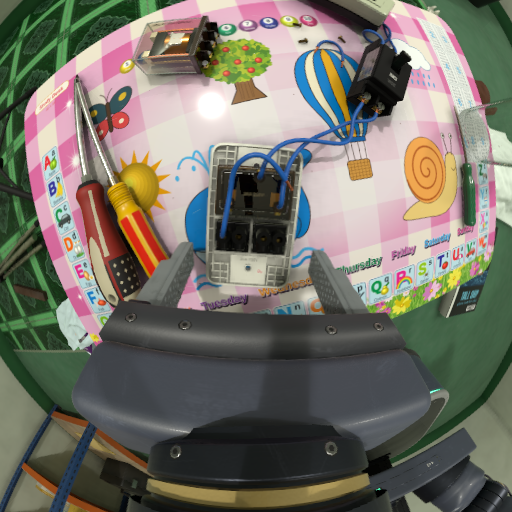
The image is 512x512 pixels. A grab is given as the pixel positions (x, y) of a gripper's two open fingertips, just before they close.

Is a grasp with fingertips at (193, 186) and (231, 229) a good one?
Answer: No

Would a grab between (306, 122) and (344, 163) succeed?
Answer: Yes

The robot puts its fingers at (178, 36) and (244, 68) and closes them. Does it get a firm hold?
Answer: No

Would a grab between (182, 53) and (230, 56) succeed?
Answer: Yes

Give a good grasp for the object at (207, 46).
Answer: [[188, 50], [227, 50]]

